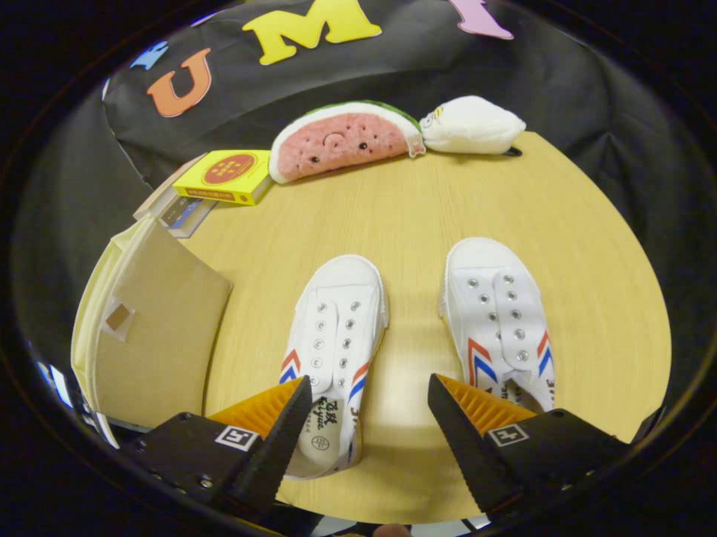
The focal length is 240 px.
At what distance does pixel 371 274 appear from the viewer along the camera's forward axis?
0.224 meters

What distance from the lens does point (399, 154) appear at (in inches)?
17.48

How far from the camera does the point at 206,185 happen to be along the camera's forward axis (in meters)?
0.442

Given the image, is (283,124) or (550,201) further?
(283,124)

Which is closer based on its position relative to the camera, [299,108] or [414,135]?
[414,135]

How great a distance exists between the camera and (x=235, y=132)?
60.7 cm

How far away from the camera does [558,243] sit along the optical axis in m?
0.223

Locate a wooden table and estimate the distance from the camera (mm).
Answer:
[428, 217], 306 mm

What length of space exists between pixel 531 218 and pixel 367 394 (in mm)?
318

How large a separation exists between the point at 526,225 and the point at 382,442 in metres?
0.330

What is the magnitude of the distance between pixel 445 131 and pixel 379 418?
0.479 meters

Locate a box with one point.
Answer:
(151, 329)

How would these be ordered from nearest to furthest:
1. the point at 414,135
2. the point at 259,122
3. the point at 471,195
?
1. the point at 471,195
2. the point at 414,135
3. the point at 259,122

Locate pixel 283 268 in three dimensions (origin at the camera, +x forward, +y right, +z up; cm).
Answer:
(32.3, -10.4, 0.1)

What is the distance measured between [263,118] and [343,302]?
0.742 meters

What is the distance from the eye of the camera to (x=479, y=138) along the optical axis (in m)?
0.314

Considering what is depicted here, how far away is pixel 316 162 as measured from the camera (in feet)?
1.367

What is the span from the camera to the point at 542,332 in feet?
0.441

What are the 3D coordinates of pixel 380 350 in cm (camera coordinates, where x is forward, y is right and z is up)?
(21.6, 2.0, -9.0)
